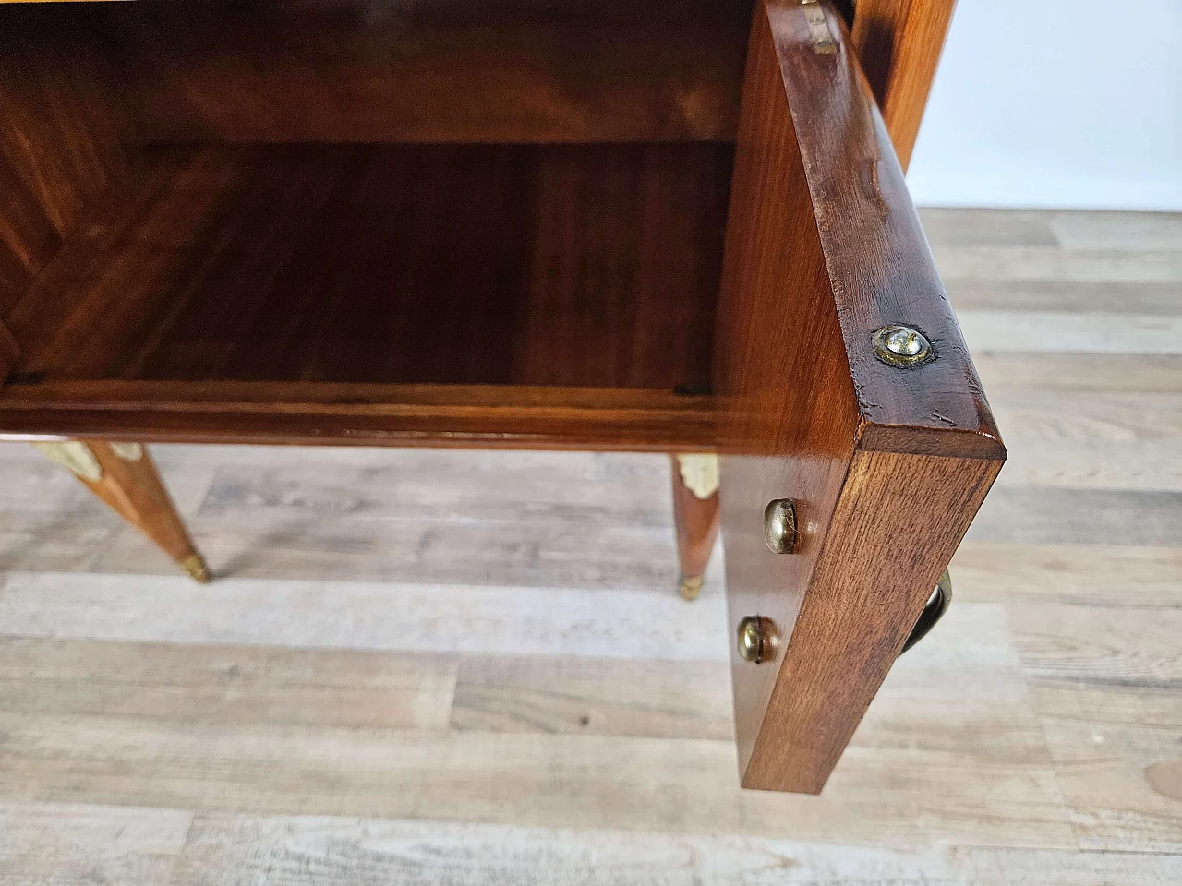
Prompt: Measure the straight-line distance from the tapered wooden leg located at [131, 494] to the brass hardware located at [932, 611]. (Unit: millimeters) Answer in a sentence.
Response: The brass hardware located at [932, 611] lies at a distance from the tapered wooden leg located at [131, 494] of about 562 mm.

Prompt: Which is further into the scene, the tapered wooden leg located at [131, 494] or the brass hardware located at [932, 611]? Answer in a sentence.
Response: In terms of distance to the camera, between the tapered wooden leg located at [131, 494] and the brass hardware located at [932, 611] the larger belongs to the tapered wooden leg.

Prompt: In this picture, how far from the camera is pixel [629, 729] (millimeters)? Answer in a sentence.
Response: From the viewpoint of this photo, pixel [629, 729] is 777 mm away.

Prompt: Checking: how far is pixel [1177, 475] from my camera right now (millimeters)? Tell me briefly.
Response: The range from the camera to pixel [1177, 475] is 923 mm.

